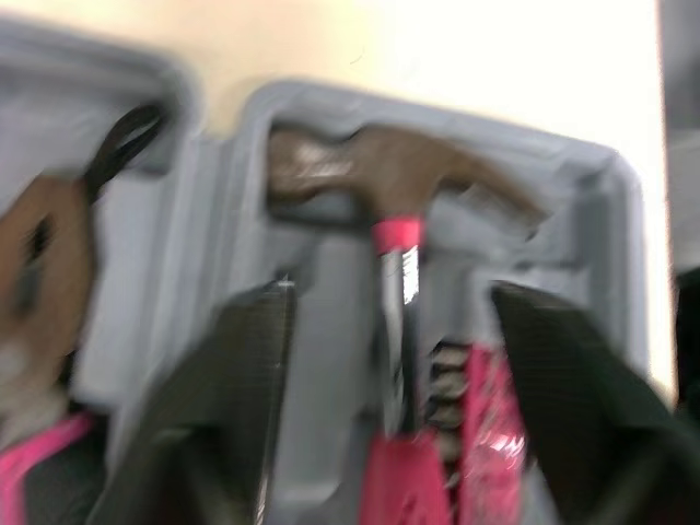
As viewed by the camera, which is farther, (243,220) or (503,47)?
(503,47)

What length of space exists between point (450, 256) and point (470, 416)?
0.142ft

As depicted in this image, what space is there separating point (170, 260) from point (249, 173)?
3.0 cm

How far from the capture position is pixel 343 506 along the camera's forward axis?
0.108 meters

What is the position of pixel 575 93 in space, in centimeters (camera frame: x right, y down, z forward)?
(8.0, -6.0, 15.3)

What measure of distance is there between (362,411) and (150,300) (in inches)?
2.36

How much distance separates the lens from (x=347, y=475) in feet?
0.355

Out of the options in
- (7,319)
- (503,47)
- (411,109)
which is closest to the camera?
(7,319)

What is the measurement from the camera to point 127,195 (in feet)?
0.346

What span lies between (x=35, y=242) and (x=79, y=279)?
0.044 ft

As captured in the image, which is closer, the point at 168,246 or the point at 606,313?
the point at 168,246

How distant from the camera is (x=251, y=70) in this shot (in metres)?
0.131

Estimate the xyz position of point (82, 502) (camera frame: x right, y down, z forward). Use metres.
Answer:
(-0.060, 0.054, 0.094)

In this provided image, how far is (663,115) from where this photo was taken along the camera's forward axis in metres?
0.159

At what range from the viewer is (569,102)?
0.152 metres

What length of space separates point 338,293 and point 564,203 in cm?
7.9

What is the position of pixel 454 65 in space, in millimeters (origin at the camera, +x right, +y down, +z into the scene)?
(35, -66, 145)

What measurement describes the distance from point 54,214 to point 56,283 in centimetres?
1.7

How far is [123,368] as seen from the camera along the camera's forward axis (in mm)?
100

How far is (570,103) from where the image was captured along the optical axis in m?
0.152

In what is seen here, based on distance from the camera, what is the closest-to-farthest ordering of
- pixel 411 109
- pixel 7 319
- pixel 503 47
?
1. pixel 7 319
2. pixel 411 109
3. pixel 503 47

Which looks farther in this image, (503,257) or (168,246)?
(503,257)

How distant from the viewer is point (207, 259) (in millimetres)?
107
